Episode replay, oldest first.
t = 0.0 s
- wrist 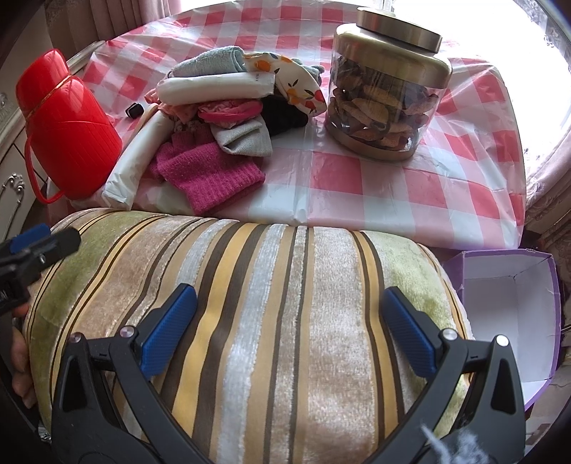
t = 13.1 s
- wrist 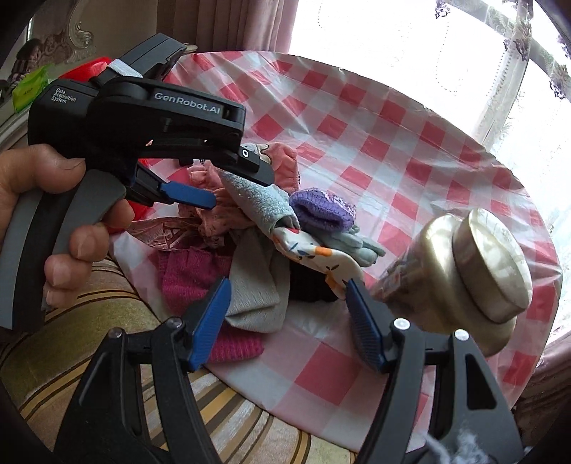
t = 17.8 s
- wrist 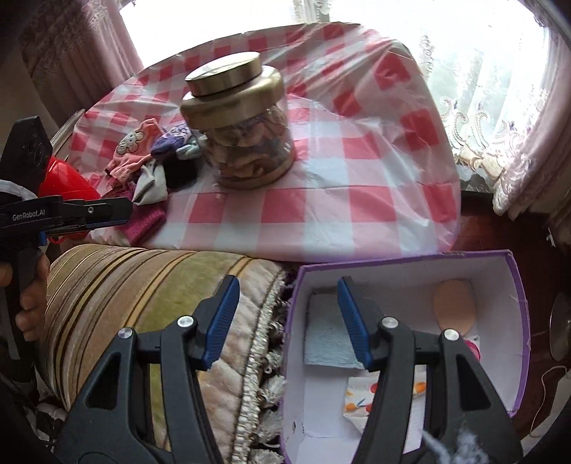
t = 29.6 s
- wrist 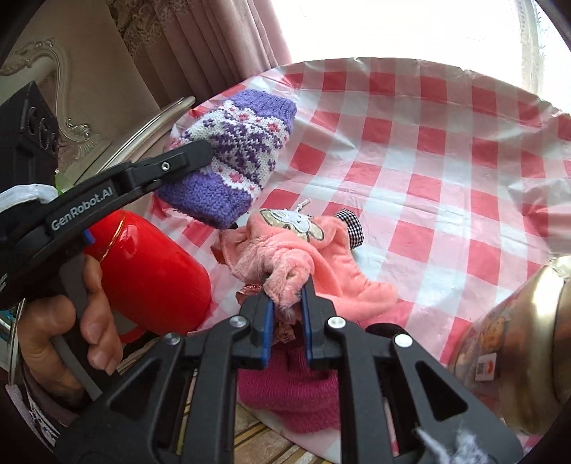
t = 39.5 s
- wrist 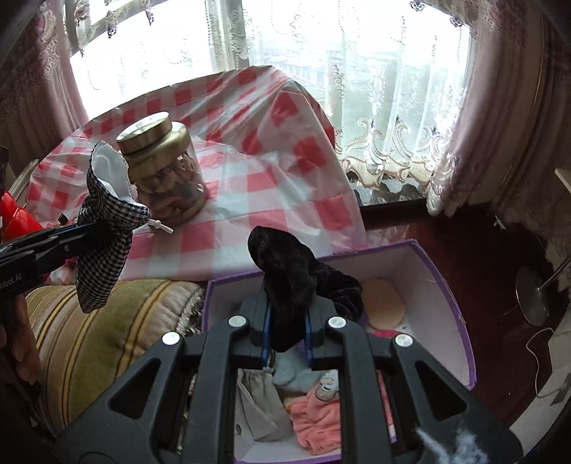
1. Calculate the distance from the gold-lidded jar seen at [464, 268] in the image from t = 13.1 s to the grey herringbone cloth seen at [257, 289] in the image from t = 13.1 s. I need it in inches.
6.6 inches
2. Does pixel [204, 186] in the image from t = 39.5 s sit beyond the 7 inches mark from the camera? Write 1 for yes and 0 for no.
1
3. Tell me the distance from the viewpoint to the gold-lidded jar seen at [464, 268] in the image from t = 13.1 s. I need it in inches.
4.3 inches
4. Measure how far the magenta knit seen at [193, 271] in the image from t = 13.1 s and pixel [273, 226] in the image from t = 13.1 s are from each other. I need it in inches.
4.0 inches
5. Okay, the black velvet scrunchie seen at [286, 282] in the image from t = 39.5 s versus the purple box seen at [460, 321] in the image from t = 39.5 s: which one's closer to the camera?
The black velvet scrunchie
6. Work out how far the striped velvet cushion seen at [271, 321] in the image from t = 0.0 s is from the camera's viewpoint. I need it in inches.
3.7 inches
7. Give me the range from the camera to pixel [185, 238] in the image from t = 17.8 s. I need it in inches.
11.1 inches
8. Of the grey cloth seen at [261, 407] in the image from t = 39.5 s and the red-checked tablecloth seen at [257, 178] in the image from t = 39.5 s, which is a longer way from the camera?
The red-checked tablecloth
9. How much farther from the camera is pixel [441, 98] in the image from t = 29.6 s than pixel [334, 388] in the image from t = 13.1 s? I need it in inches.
4.9 inches
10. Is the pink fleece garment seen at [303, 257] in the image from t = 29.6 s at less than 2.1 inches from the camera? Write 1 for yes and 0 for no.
0
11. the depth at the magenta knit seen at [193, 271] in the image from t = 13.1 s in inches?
8.3 inches
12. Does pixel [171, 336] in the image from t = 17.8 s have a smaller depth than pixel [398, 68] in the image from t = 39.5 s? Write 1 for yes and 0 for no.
1
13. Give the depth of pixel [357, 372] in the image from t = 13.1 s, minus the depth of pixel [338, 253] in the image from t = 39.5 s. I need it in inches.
-3.7 inches
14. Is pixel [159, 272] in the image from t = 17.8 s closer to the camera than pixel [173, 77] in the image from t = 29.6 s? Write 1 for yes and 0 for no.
1
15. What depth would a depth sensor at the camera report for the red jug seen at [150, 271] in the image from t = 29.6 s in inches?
8.0 inches
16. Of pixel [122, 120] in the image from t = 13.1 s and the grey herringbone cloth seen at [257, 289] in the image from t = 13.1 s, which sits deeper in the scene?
The grey herringbone cloth seen at [257, 289] in the image from t = 13.1 s
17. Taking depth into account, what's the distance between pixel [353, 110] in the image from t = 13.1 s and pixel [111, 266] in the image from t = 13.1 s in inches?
22.7 inches
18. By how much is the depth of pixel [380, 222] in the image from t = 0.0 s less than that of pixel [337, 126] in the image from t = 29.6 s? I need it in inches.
8.6 inches
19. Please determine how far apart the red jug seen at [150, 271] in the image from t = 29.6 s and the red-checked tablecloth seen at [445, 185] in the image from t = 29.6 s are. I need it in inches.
17.1 inches
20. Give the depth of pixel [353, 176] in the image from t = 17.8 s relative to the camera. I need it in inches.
11.5 inches
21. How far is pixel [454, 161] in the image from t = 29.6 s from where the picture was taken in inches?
11.8 inches
